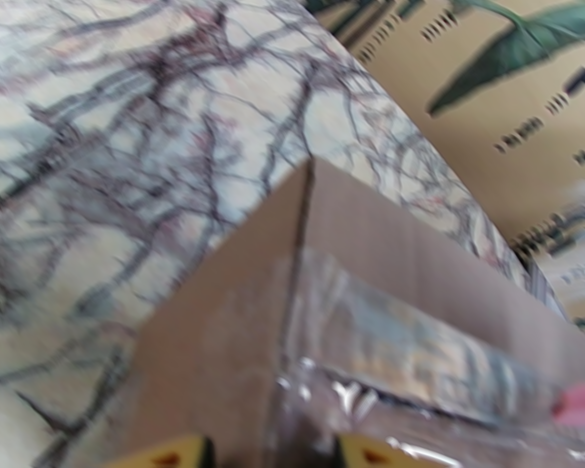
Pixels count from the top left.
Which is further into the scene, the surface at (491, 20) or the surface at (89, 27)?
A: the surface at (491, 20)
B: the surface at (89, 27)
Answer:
A: the surface at (491, 20)
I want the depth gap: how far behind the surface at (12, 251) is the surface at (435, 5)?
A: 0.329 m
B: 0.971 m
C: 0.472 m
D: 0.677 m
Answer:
A: 0.329 m
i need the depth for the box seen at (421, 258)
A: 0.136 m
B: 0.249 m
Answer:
A: 0.136 m
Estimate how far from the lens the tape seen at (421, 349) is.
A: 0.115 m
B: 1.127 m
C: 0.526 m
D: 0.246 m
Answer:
A: 0.115 m
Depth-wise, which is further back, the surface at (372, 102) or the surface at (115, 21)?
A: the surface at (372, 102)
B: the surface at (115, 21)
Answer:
A: the surface at (372, 102)
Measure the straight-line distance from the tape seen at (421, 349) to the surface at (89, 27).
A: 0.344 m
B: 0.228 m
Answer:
A: 0.344 m
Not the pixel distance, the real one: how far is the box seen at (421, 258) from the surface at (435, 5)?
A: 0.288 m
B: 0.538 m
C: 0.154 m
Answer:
B: 0.538 m
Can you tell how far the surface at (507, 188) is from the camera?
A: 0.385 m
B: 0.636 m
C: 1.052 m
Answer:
B: 0.636 m
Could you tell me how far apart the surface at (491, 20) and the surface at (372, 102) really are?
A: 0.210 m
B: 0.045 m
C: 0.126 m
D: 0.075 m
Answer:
A: 0.210 m
